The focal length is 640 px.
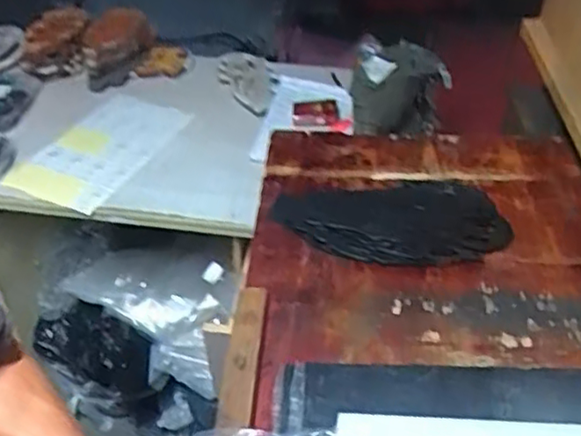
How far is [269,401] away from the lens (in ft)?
2.14

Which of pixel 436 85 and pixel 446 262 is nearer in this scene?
pixel 446 262

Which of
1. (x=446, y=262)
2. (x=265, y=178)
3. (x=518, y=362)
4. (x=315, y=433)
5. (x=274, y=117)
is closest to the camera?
(x=315, y=433)

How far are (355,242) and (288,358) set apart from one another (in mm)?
180

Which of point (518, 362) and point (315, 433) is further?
point (518, 362)

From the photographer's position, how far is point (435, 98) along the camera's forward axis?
4.066 ft

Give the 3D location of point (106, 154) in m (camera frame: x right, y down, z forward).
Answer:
(-0.348, -0.121, 1.227)

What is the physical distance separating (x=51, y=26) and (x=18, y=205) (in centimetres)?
51.4

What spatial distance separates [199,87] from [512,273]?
911mm

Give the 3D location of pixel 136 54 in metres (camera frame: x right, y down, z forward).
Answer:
(-0.342, -0.365, 1.439)

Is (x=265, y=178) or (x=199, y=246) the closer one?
(x=265, y=178)

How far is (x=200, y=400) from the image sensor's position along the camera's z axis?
1.48 m

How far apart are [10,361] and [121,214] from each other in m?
0.70

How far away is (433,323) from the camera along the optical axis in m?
0.72

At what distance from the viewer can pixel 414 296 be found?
0.75 metres

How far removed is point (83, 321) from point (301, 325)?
0.87m

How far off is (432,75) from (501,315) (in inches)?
23.44

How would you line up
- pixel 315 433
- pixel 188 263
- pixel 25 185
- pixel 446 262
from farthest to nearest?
pixel 188 263 → pixel 25 185 → pixel 446 262 → pixel 315 433

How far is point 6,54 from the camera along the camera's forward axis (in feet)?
4.93

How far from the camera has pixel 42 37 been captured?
1443 mm

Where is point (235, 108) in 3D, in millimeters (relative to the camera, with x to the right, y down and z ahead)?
(-117, -232, 1361)

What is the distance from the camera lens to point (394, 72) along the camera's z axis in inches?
43.72

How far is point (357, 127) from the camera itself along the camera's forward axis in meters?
1.13
